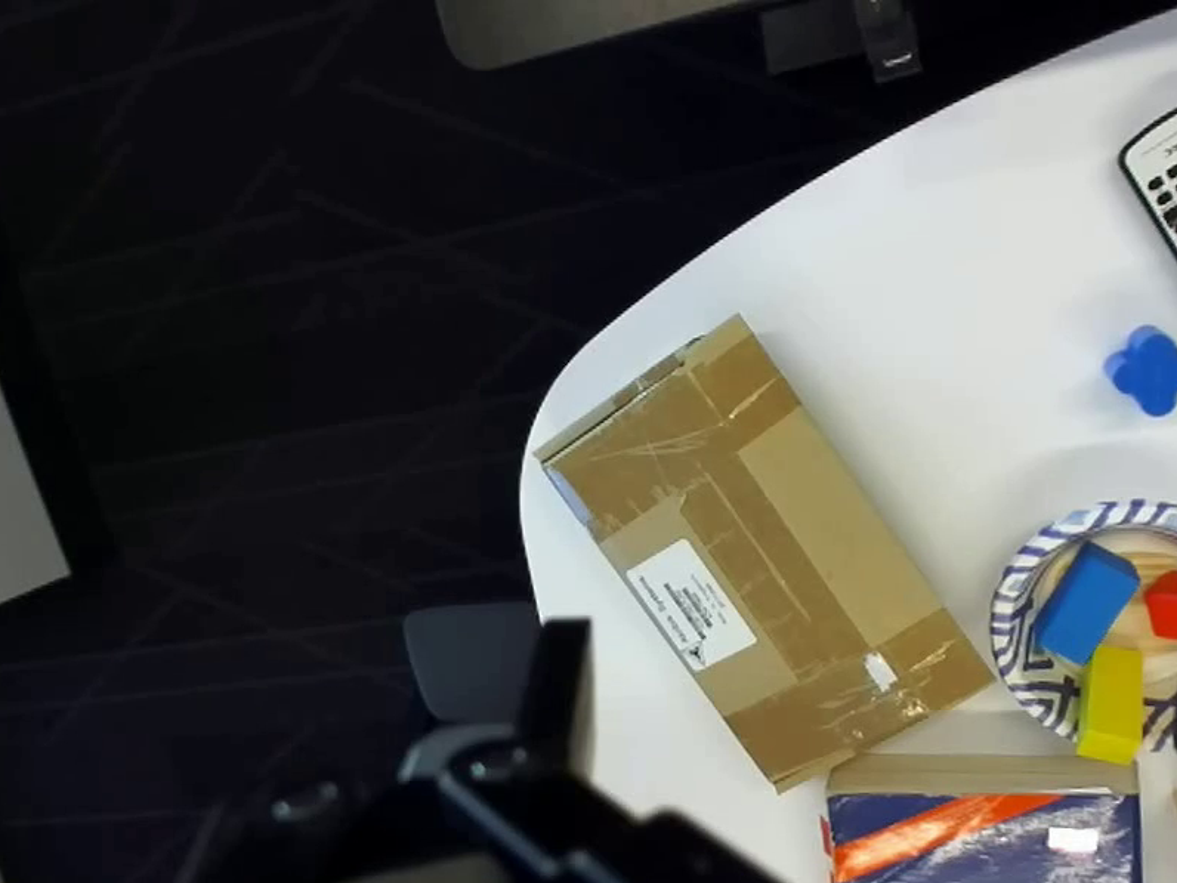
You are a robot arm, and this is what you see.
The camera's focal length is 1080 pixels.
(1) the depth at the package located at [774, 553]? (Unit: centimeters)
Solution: 62.3cm, roughly.
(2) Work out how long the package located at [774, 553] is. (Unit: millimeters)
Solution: It's 257mm long.
